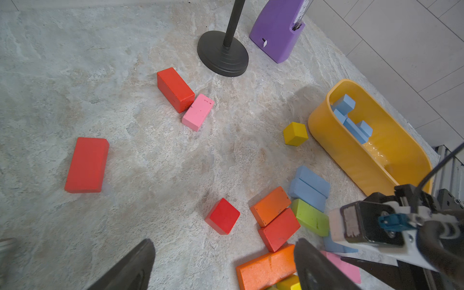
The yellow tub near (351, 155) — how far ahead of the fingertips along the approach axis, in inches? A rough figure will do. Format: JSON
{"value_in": 7}

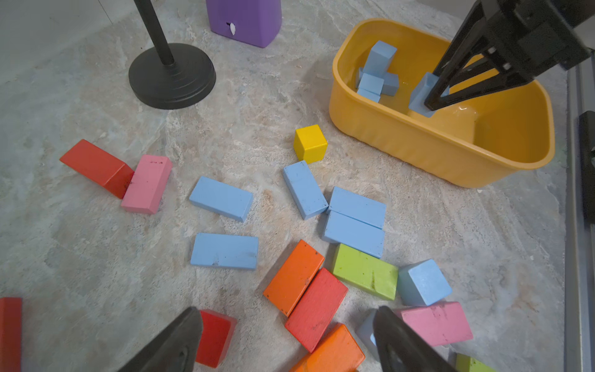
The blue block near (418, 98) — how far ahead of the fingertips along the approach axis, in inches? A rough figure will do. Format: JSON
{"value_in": 8}

